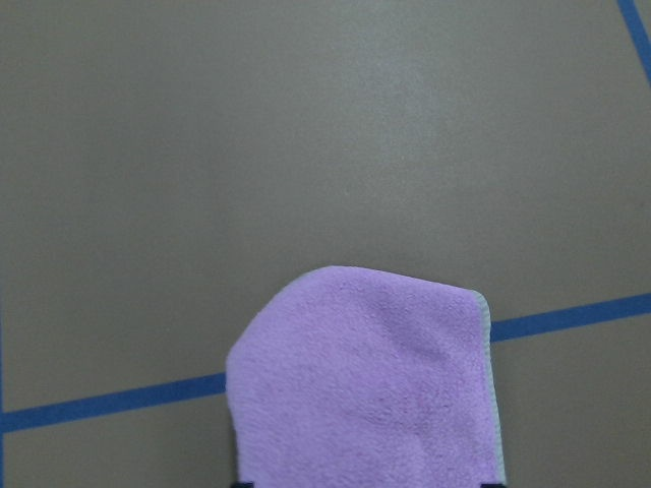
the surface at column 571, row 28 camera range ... 283 millimeters
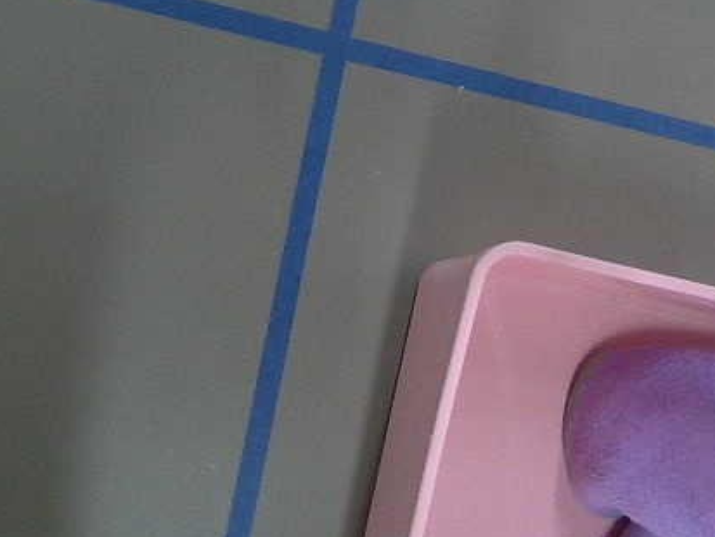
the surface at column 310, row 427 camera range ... 345 millimeters
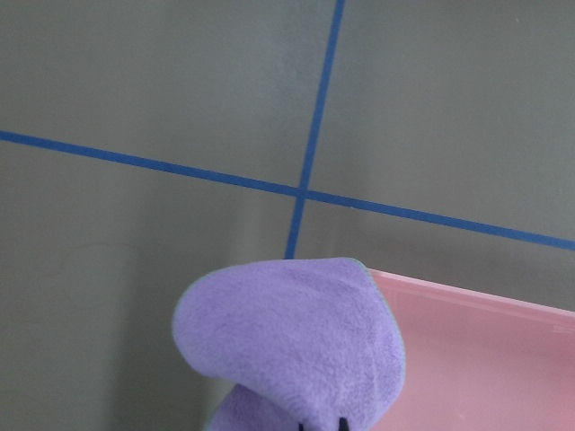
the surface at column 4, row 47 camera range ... 459 millimeters
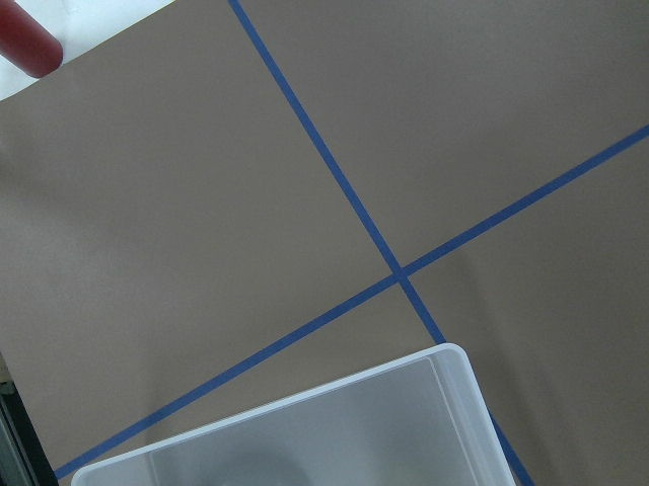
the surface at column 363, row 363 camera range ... 463 millimeters
